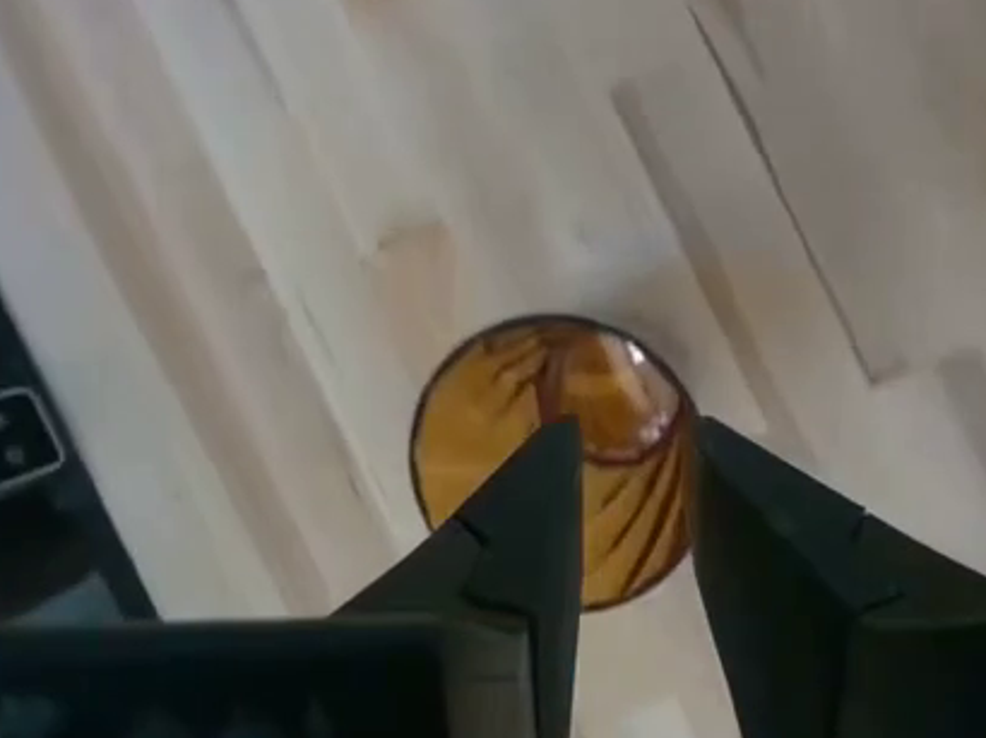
Q: Is the amber tumbler on the left or right of the gripper as seen in the photo?
A: Left
Q: Looking down the gripper's axis, how far ahead of the tips is the amber tumbler? Round it.
A: 12cm
